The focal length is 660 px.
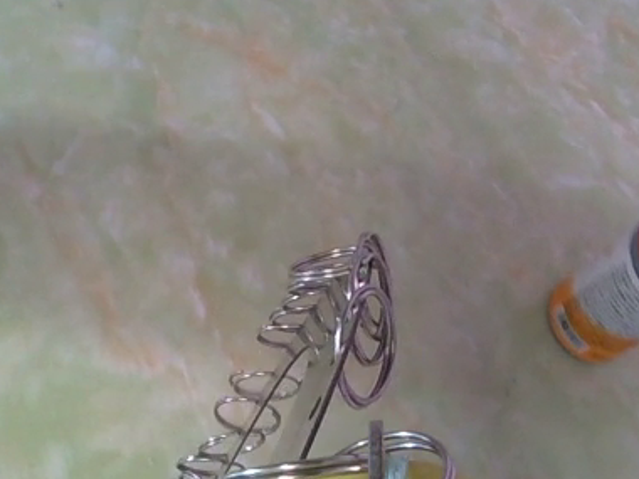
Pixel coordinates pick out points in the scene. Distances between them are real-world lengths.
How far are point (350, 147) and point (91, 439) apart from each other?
217mm

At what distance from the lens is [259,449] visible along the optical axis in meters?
0.31

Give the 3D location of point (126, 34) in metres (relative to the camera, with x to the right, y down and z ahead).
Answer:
(-0.116, -0.124, 0.406)

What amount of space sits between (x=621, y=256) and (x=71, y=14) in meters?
0.34

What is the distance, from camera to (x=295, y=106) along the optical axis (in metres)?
0.41

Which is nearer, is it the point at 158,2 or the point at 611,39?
the point at 158,2

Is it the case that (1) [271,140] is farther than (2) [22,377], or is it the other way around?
(1) [271,140]

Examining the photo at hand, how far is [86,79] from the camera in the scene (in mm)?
386

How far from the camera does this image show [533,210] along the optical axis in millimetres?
415

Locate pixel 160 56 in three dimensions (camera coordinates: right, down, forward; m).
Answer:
(-0.095, -0.111, 0.404)

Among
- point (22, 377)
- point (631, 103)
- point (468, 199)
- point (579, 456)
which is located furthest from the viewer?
point (631, 103)

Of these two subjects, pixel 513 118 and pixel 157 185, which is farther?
pixel 513 118

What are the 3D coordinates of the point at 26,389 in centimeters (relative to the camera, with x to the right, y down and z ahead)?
(-13.2, 6.8, 30.5)

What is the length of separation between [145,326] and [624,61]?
1.363 ft

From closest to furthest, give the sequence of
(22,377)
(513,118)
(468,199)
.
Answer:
(22,377), (468,199), (513,118)

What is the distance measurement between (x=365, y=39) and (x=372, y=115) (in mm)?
64

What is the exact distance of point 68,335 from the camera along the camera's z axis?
1.048 feet

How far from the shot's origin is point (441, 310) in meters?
0.37

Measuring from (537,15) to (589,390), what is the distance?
29.8 centimetres

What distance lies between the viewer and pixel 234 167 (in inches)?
14.98

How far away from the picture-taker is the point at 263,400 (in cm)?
32.5

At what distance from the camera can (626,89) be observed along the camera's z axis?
48.7cm

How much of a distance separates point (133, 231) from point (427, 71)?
8.94 inches
